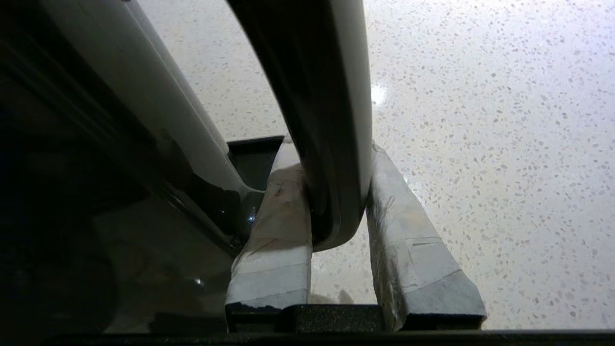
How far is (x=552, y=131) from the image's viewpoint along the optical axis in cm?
24.9

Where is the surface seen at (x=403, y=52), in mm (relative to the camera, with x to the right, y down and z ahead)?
(95, -123, 310)

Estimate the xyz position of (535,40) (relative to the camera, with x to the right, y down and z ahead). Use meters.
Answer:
(0.214, -0.127, 0.289)

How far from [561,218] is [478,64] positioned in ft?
0.502

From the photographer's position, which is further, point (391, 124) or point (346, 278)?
point (391, 124)

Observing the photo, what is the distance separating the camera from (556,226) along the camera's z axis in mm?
221

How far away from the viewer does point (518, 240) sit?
22.1 cm

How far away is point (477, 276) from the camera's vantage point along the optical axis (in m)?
0.216

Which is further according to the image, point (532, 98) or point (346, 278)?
point (532, 98)

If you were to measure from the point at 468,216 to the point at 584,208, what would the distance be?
0.264 ft

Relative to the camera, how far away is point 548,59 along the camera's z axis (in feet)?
0.910

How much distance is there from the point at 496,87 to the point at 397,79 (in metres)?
0.087

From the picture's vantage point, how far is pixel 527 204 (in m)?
0.230

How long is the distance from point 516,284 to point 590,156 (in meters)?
0.120

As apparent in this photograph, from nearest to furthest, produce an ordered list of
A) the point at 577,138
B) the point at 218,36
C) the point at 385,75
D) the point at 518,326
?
the point at 518,326
the point at 577,138
the point at 385,75
the point at 218,36

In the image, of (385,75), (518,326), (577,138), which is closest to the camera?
(518,326)

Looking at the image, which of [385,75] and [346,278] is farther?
[385,75]

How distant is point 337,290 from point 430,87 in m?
0.200

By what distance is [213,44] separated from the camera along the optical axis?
35.4 cm

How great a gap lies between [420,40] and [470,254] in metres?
0.215

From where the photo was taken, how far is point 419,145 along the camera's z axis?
0.869ft

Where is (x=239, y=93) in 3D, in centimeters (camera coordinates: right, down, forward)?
(-7.3, -8.4, 32.2)

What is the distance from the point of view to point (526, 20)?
0.299 m
